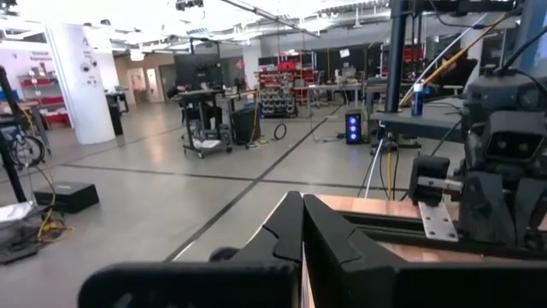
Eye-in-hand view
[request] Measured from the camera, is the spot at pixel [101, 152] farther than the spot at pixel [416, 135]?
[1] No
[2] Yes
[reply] 2
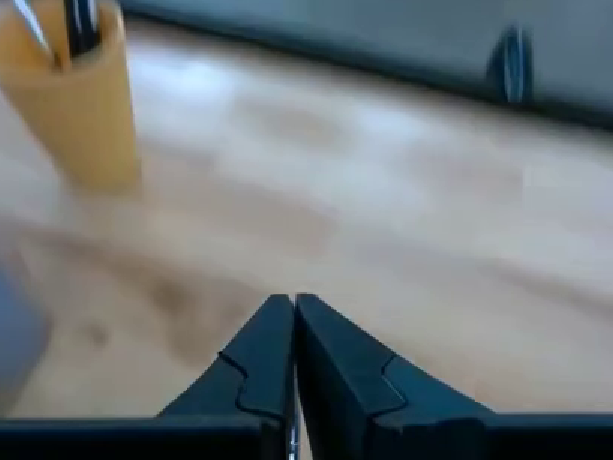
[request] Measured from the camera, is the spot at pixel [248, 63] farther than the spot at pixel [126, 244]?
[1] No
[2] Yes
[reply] 2
